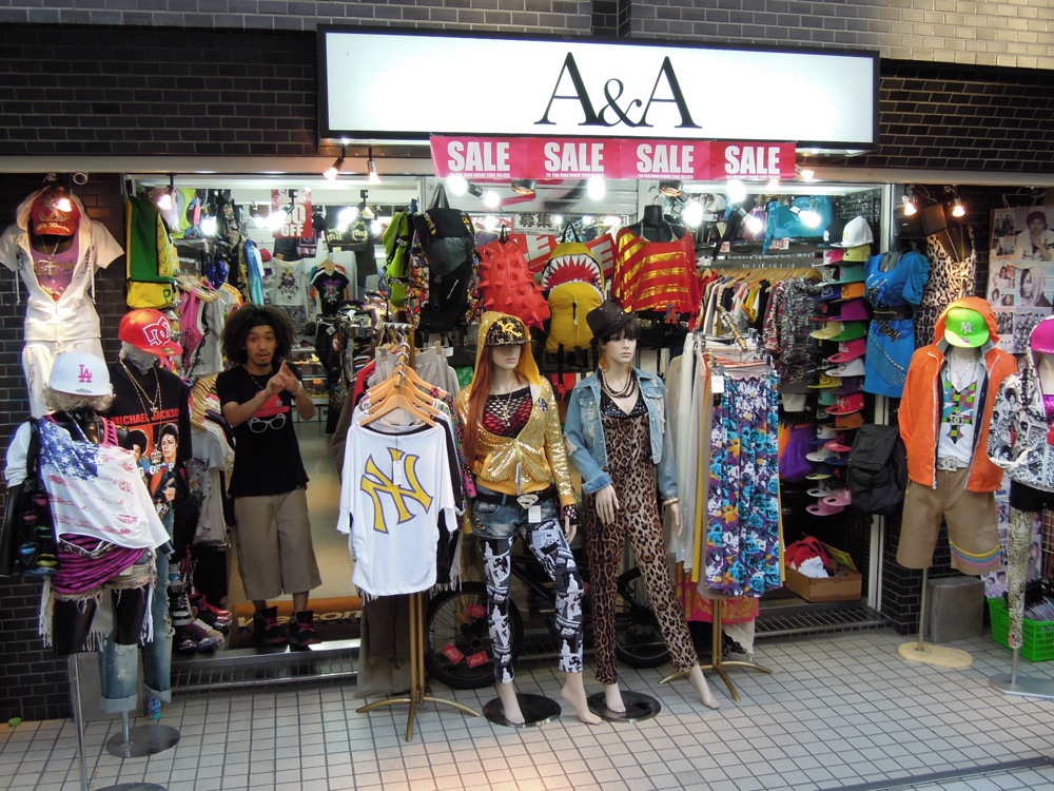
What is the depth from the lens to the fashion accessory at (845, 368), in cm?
594.1
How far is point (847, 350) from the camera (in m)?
5.794
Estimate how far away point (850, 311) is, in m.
5.775
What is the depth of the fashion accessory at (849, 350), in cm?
585.4
